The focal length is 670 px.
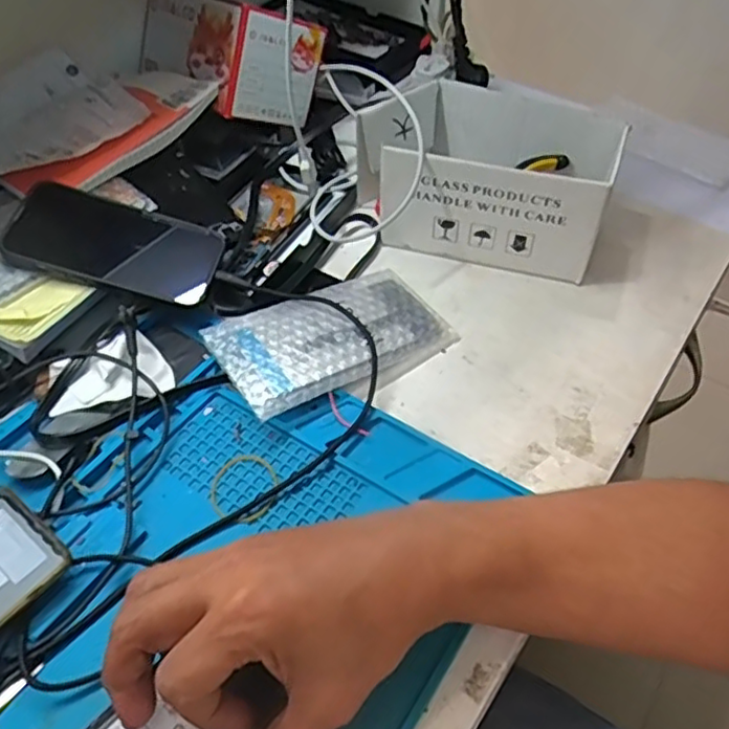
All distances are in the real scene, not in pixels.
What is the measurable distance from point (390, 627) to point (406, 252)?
0.357 m

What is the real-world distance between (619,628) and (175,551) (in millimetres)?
243

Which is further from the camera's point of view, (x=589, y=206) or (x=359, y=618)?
(x=589, y=206)

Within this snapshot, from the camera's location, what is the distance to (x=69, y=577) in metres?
0.374

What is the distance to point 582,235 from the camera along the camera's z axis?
1.718ft

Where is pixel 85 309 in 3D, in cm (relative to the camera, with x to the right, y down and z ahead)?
(-20.7, -4.1, 49.8)

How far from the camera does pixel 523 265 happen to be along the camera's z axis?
0.561 m

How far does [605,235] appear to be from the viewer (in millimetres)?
591

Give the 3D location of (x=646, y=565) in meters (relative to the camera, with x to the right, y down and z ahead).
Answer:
(0.139, 0.099, 0.332)

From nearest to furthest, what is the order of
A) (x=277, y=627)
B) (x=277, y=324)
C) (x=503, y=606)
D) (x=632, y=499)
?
(x=277, y=627)
(x=503, y=606)
(x=632, y=499)
(x=277, y=324)

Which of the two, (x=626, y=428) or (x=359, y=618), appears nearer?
(x=359, y=618)

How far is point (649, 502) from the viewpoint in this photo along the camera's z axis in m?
0.352

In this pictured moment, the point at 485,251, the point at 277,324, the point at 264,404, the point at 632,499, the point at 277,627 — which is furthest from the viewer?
the point at 485,251

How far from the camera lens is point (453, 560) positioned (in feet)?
1.021

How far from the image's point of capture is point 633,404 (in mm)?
476

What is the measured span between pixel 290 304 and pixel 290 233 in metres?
0.104

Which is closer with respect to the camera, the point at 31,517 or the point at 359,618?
the point at 359,618

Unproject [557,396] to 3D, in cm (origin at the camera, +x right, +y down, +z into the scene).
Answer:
(13.8, 2.3, 47.9)

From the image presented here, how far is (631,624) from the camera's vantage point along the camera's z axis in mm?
327

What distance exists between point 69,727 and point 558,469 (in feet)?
1.035

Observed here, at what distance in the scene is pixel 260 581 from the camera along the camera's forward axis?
282mm

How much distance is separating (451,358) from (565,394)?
0.281 feet

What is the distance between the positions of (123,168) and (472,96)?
0.310 metres
